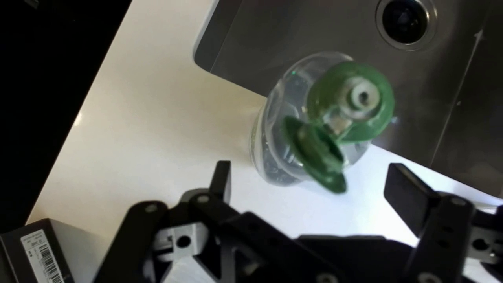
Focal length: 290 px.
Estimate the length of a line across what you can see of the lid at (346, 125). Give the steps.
Real size ~ 2.7 cm
Opposite edges: (306, 100), (369, 140)
Size in the image = sqrt((369 - 306)**2 + (140 - 100)**2) = 75 px
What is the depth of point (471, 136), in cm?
46.0
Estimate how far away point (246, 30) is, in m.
0.499
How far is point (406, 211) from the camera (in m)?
0.138
